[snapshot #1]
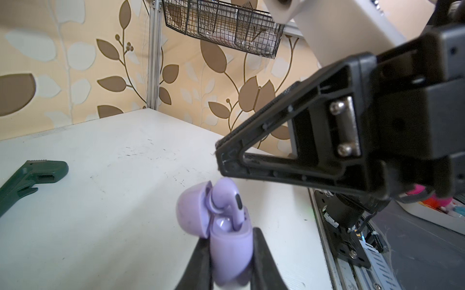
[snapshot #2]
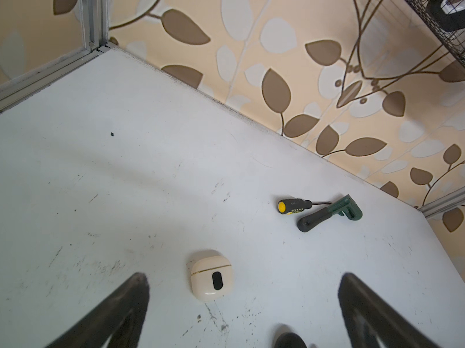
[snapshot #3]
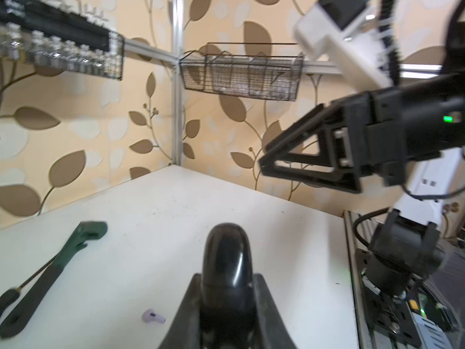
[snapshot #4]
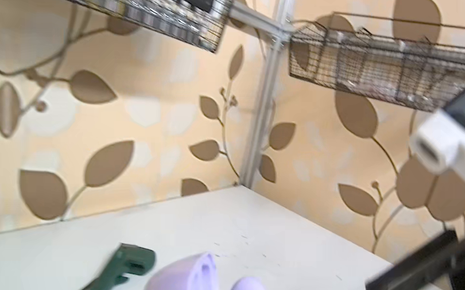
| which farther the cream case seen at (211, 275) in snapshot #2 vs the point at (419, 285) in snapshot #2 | The point at (419, 285) in snapshot #2 |
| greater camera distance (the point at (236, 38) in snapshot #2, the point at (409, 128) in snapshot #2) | The point at (409, 128) in snapshot #2 |
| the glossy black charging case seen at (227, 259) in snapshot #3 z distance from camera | 3.0 in |
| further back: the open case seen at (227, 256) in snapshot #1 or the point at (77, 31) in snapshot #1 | The point at (77, 31) in snapshot #1 |
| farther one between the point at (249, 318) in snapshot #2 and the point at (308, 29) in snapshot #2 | The point at (308, 29) in snapshot #2 |
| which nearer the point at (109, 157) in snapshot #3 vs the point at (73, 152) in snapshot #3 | The point at (73, 152) in snapshot #3 |
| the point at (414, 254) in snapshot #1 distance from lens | 14.4 in |
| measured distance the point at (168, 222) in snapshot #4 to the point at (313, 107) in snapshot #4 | 18.3 in |
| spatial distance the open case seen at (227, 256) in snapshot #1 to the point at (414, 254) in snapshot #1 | 21.4 in |
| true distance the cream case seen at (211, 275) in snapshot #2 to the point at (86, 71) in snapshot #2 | 15.7 in |
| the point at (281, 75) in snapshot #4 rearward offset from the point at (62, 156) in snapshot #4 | 13.4 in |
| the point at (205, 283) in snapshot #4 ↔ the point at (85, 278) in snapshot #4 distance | 16.8 in |
